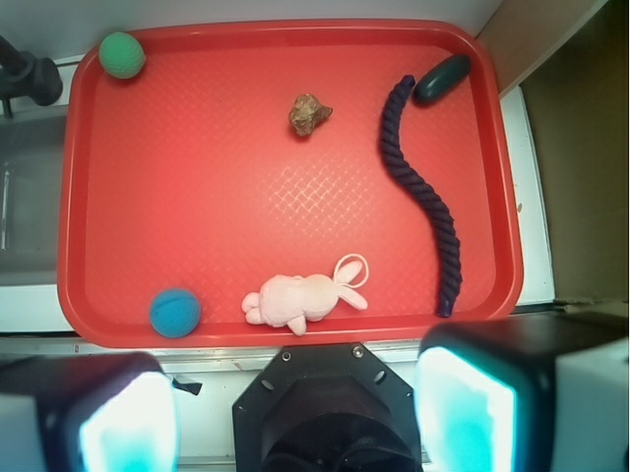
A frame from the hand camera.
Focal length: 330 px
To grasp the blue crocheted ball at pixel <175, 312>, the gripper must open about 1.5 inches.
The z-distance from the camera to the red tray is 11.2 inches.
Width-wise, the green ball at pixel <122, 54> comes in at 1.7 inches.
